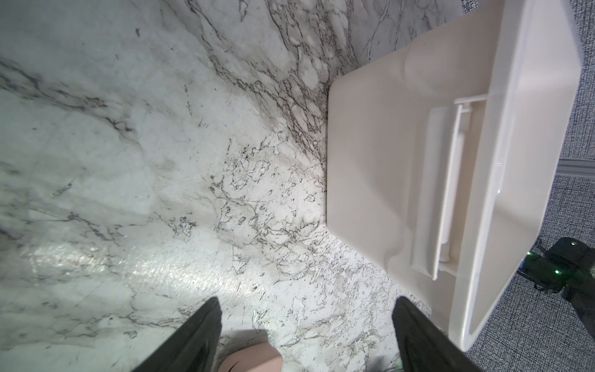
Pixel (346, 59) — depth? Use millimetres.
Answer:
Approximately 258 millimetres.
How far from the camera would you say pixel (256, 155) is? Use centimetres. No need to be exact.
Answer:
The depth is 21 centimetres.
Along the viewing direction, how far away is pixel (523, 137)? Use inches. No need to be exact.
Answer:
12 inches.
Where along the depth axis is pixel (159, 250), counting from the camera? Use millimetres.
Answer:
176 millimetres or so.
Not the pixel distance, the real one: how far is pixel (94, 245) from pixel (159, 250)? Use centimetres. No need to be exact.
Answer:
Just about 4 centimetres.
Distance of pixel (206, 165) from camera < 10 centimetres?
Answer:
No.
